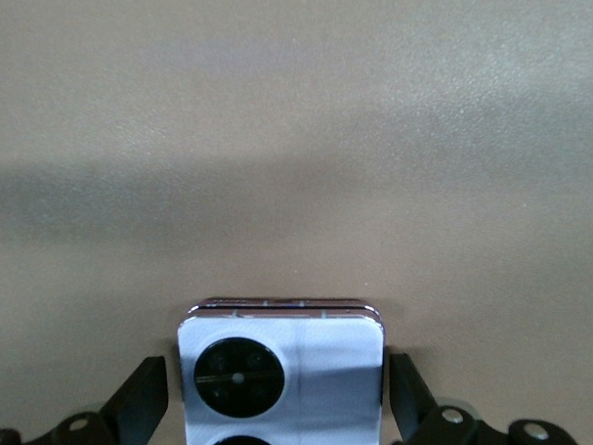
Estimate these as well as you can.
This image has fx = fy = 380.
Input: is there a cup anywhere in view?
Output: No, there's no cup in view.
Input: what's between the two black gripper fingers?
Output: A pale phone with round black camera lenses is between the fingers.
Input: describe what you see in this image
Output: A wrist camera view of a pale lavender phone with big round lenses between two black gripper fingers, over a plain greyish-beige surface with soft shadows.
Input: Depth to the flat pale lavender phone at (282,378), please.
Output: 0.13 m
